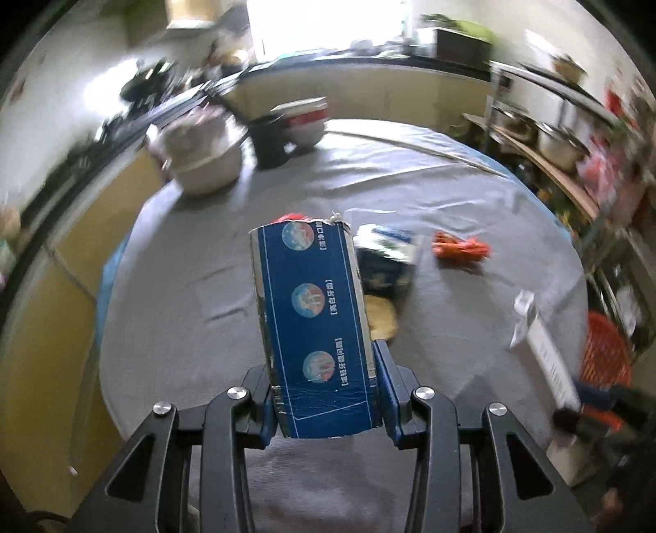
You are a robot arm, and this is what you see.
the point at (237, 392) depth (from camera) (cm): 8
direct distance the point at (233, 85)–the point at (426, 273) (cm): 143
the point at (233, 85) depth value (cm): 100
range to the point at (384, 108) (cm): 124
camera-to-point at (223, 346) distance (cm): 25
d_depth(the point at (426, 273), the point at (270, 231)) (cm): 20
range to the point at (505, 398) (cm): 19
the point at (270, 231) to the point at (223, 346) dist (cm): 20
